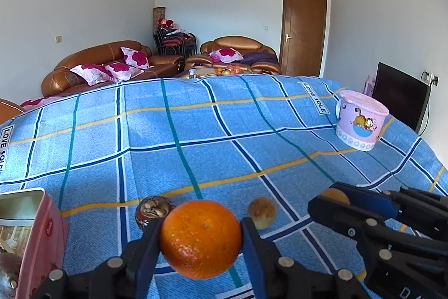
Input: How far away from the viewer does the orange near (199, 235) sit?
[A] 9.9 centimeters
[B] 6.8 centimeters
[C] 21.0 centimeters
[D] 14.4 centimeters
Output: A
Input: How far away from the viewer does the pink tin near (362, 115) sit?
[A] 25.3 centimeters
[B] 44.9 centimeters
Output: A
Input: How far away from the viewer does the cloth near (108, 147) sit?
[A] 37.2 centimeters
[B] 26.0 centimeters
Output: B
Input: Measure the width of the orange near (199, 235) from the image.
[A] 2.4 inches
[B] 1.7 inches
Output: B
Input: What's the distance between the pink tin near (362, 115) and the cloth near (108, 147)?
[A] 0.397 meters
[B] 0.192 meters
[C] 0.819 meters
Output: A
